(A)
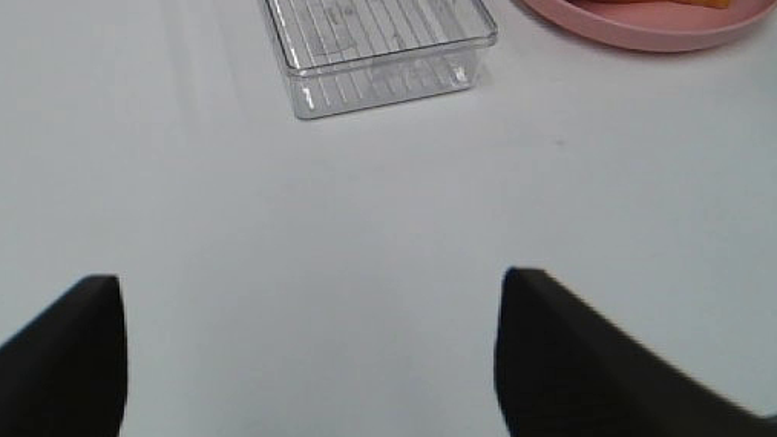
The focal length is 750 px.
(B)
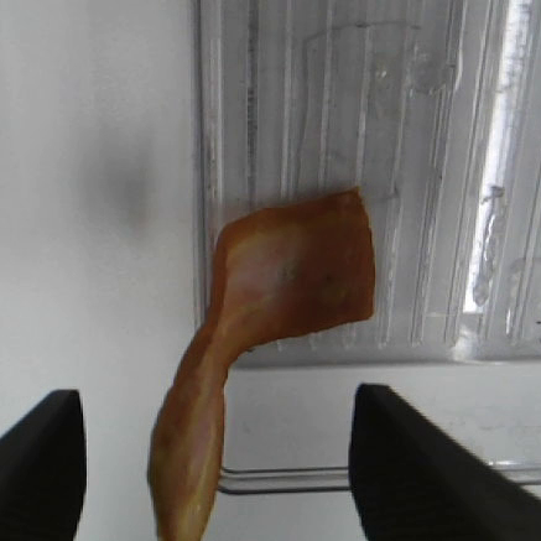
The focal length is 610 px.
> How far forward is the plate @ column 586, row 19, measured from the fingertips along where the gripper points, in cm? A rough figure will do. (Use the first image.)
39 cm.
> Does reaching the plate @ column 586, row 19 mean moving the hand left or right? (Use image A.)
Right.
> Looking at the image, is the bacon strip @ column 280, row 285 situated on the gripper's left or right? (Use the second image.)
Right.
